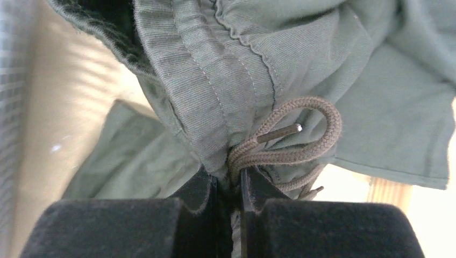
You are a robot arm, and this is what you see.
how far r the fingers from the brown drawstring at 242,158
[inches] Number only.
1.7

